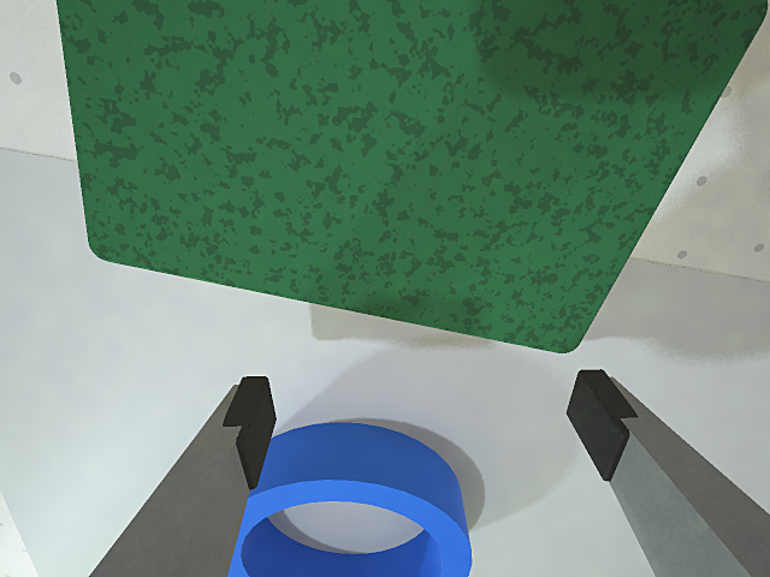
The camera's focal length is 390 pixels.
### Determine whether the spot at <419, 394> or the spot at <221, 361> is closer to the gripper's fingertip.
spot at <419, 394>

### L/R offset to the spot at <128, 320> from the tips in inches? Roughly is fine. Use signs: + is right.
-4

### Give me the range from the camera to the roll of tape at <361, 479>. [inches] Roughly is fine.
5

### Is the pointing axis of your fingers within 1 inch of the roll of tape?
Nope

